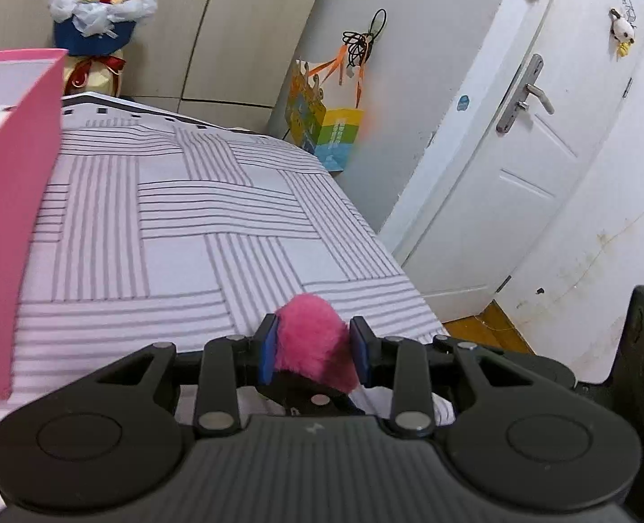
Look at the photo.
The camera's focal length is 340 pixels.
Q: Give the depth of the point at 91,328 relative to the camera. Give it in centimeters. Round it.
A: 17 cm
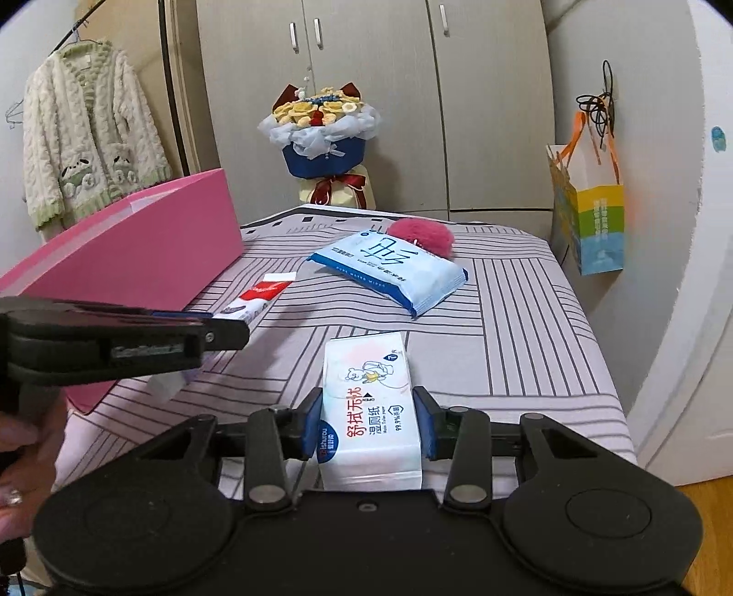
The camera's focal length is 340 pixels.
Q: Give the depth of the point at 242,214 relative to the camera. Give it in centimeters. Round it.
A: 106 cm
